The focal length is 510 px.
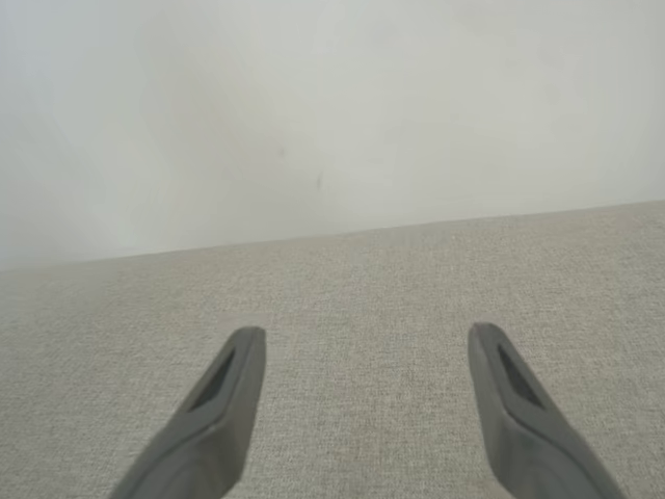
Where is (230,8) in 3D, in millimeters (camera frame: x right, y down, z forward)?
(-95, -227, 536)

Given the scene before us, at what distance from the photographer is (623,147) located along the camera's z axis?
1.698 ft

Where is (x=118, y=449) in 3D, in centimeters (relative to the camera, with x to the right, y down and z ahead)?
(-9.6, 9.0, 22.8)

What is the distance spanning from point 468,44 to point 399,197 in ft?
0.537

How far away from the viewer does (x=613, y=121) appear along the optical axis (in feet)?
1.676

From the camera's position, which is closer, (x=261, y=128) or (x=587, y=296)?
(x=587, y=296)

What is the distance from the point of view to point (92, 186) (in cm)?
63.6

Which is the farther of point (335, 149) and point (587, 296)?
point (335, 149)

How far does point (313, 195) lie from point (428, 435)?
425 millimetres

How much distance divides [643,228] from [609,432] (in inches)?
8.23

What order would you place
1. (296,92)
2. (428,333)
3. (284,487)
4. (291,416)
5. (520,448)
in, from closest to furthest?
(520,448), (284,487), (291,416), (428,333), (296,92)

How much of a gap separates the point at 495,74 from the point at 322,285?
0.314m

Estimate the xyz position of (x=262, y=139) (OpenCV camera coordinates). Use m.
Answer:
(-0.073, -0.116, 0.582)

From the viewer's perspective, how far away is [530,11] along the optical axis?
1.609ft

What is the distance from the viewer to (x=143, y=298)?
14.31 inches

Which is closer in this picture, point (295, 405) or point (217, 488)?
point (217, 488)

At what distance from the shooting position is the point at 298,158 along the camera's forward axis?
1.914ft

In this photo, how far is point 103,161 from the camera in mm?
621

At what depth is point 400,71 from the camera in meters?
0.531

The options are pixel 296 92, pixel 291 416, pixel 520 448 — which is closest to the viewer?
pixel 520 448

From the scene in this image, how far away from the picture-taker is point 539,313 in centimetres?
25.7

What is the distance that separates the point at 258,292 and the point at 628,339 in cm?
22.1

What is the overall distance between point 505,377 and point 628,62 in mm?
516
